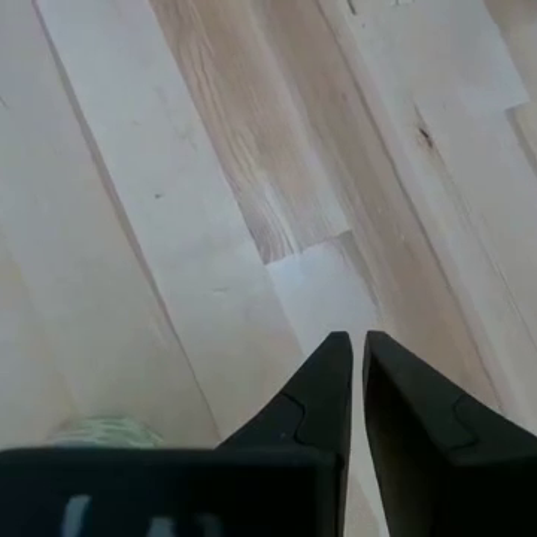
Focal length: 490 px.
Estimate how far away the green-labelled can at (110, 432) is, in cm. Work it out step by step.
True size ≈ 3.4 cm
Edges: (59, 431), (156, 433)
Apparent size = sqrt((156 - 59)^2 + (433 - 431)^2) = 97 px
Distance = focal length * true size / apparent size = 490 * 3.4 / 97 = 17.2 cm
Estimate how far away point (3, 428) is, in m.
0.169
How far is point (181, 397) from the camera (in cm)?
18.8
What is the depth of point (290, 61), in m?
0.227
